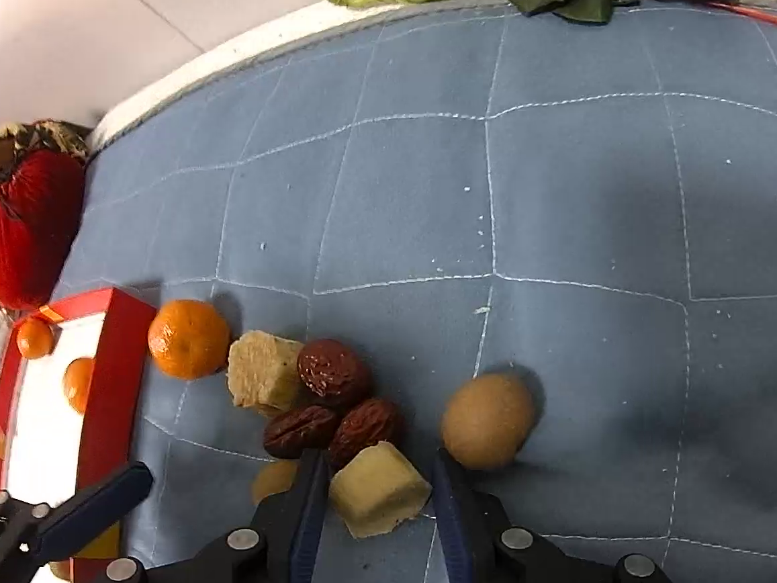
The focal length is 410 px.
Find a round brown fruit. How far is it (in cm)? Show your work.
Location: (485, 419)
Opposite edges: (487, 374), (487, 469)
Size in pixels = 469 - 374 = 95 px
Physical size ≈ 2.4 cm
Distance from the camera = focal length * physical size / size in pixels = 410 * 2.4 / 95 = 10.4 cm
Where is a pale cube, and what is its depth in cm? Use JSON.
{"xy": [380, 496], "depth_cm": 10.4}
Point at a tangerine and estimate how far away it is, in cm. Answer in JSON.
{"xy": [189, 339], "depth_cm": 15.4}
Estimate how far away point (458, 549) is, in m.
0.079
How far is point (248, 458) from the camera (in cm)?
15.0
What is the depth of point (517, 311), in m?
0.113
